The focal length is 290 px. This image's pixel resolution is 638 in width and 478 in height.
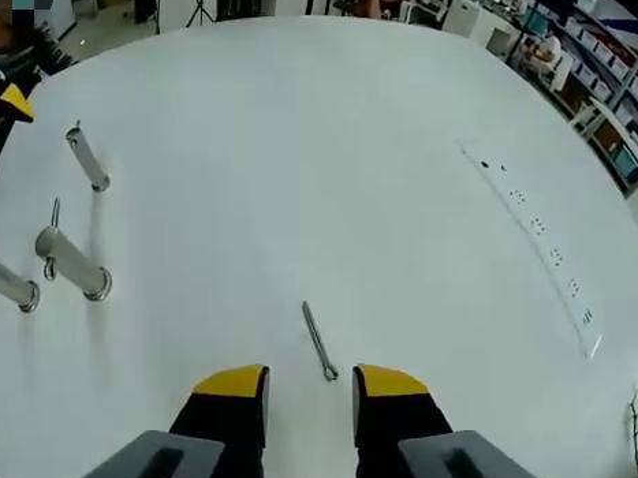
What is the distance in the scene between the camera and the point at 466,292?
0.642 ft

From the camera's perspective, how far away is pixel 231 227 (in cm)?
19.1

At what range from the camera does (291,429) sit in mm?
133

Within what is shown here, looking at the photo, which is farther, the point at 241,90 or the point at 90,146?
the point at 241,90

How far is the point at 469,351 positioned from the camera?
172mm

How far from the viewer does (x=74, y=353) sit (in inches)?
4.88

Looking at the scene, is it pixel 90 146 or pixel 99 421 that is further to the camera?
pixel 90 146

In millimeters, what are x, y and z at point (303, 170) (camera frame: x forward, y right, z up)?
(229, -12, 56)

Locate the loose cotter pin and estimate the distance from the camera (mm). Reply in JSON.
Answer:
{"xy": [317, 340], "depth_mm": 162}

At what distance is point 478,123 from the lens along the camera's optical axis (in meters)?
0.336

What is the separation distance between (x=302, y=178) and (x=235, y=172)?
0.174 feet

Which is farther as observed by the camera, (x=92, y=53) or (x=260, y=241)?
(x=92, y=53)

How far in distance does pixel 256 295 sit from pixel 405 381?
0.106 metres

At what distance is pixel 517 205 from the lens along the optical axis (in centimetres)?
26.1

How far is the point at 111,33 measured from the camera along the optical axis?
6.579 feet

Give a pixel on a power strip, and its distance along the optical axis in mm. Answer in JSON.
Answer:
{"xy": [530, 227], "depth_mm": 250}

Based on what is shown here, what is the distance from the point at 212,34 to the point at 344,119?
0.307m

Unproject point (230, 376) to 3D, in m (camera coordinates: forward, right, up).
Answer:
(0.095, -0.032, -0.051)

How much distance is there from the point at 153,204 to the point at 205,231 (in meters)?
0.050
